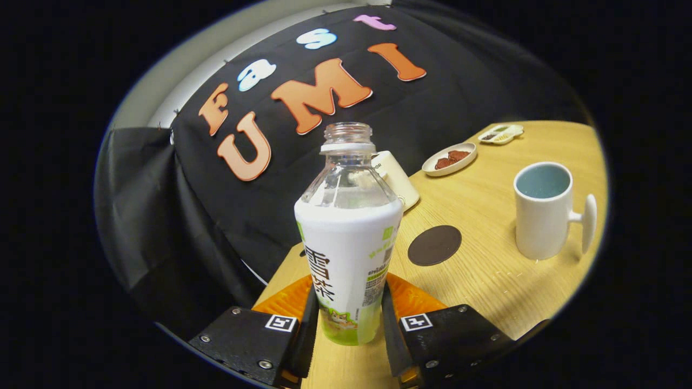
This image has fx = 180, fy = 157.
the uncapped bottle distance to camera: 8.1 centimetres
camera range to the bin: bin not visible
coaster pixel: (434, 245)
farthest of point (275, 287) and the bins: not in view
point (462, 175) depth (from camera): 40.4 centimetres
